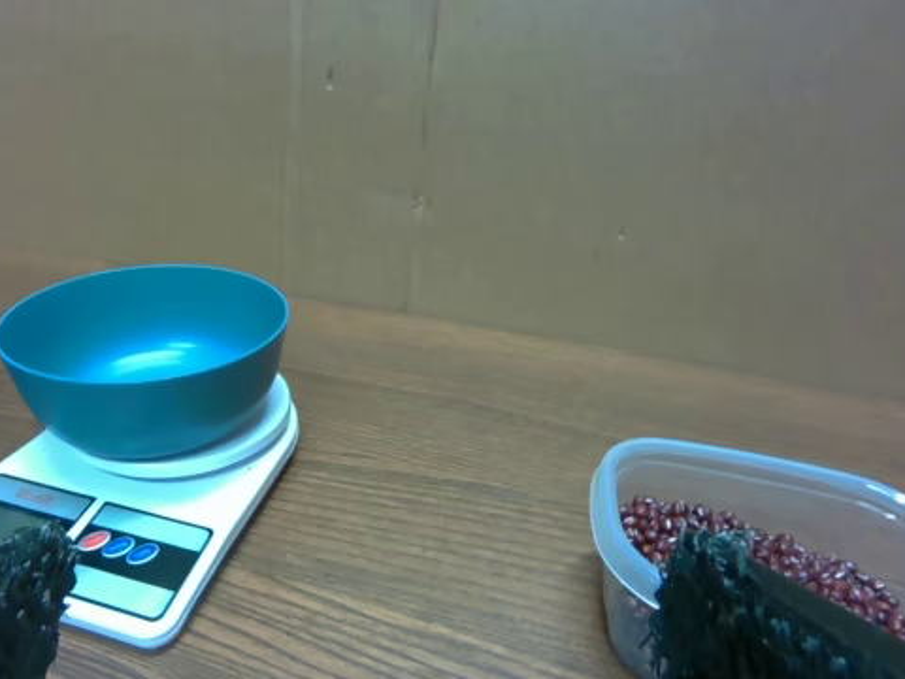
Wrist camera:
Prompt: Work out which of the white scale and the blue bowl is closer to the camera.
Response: The white scale

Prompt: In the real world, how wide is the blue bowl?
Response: ~13.8 cm

